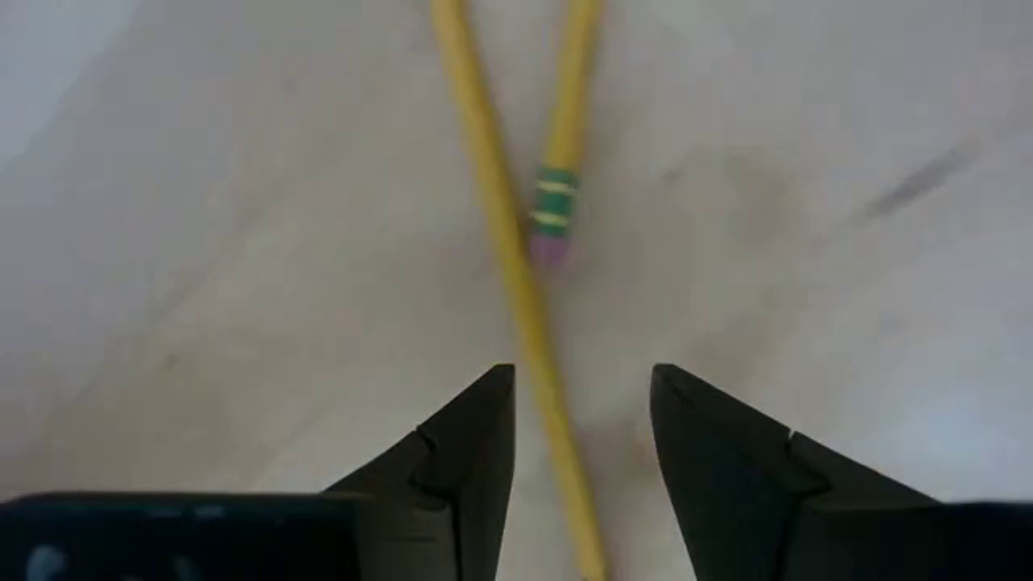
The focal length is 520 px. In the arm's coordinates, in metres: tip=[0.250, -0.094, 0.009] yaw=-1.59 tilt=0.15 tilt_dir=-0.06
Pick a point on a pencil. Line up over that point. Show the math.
Pencil: pixel (515, 276)
Going straight down, the gripper lands at: (562, 359)
Error right in the image ~ -0.010 m
Error up in the image ~ 0.021 m
Image right, in the arm's axes = (cos(yaw), sin(yaw)) = (cos(-1.59), sin(-1.59)) = (-0.019, -1.000)
Image up, in the arm's axes = (-sin(yaw), cos(yaw)) = (1.000, -0.019)
Move = error right * image right + error up * image up = -0.010 * (-0.019, -1.000) + 0.021 * (1.000, -0.019) = (0.021, 0.010) m
Target = tip + move = (0.250, -0.094) + (0.021, 0.010) = (0.271, -0.084) m
Length of the move = sqrt(0.021**2 + 0.010**2) = 0.023 m
Lined up before moving (within 0.02 m)? 0.023 >= 0.02, so no
